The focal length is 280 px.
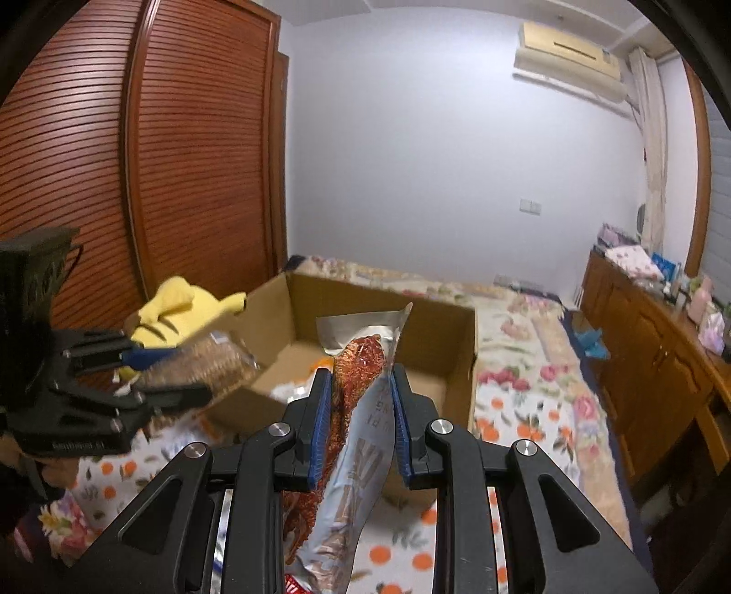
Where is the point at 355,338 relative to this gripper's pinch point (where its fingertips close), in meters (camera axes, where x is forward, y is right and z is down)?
(0.004, -0.002, -0.020)

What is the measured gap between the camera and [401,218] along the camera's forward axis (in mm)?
2061

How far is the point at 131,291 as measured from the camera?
705mm

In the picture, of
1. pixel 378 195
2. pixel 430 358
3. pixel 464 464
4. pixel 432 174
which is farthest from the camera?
pixel 378 195

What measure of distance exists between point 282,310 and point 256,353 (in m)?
0.09

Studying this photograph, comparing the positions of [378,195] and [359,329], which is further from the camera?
[378,195]

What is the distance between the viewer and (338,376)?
118mm

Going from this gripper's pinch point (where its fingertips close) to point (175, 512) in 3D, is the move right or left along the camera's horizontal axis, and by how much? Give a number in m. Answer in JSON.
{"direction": "left", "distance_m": 0.044}

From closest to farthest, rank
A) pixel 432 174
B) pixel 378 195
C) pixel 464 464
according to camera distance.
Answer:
pixel 464 464, pixel 432 174, pixel 378 195

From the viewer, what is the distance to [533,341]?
97.1 centimetres

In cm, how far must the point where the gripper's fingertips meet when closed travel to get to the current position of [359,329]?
2.6

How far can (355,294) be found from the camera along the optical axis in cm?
42.6

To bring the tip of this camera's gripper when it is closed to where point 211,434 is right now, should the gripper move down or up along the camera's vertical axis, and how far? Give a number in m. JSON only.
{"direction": "down", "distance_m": 0.129}

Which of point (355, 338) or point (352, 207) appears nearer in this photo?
point (355, 338)

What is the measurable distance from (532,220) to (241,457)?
220.2 centimetres

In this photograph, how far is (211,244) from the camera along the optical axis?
99.3 centimetres

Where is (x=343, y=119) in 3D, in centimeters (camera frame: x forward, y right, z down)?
(183.2, -11.2, -141.0)

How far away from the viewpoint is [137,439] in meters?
0.26

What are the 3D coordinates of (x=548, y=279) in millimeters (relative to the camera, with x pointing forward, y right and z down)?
(1848, 1495, -187)

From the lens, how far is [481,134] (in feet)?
5.15

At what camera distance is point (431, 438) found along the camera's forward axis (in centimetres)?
7.4

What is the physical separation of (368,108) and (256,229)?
1326 mm

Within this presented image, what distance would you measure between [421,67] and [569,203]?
1461 millimetres

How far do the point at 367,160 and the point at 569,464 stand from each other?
7.000 ft

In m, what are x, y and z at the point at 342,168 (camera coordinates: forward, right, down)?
(2.020, -0.118, -1.051)

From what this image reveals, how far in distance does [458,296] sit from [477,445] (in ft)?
4.33

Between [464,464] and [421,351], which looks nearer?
[464,464]
